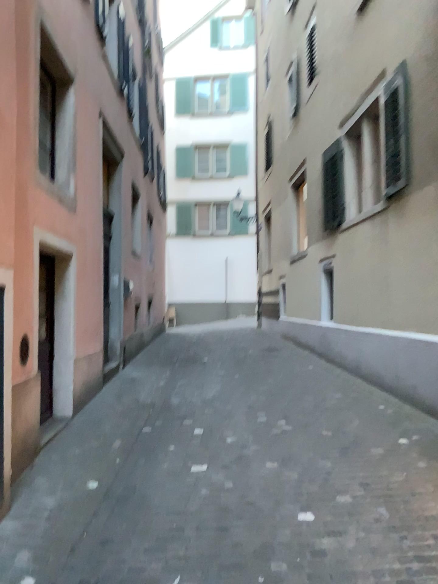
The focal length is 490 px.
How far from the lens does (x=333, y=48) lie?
118 inches

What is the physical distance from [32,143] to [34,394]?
1.92 meters

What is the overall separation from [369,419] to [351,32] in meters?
3.40

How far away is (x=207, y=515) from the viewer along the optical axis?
9.43ft

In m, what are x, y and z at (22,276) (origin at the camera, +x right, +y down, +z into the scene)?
(-1.27, -0.06, 3.16)

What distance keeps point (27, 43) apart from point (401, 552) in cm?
382

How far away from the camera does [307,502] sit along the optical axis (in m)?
3.03

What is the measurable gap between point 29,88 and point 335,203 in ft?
7.26

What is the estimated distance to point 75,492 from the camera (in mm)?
3191

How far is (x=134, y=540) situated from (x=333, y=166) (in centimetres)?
256

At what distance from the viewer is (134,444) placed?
418cm

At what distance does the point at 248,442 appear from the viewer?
163 inches

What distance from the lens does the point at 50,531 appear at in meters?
2.69

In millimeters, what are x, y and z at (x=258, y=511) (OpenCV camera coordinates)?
(239, 1357, 2922)

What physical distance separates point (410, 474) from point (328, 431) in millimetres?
992

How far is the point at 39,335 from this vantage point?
4223 mm

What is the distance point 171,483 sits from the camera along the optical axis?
3.35 m

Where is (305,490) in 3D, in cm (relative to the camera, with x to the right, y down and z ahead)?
(58, 135, 319)
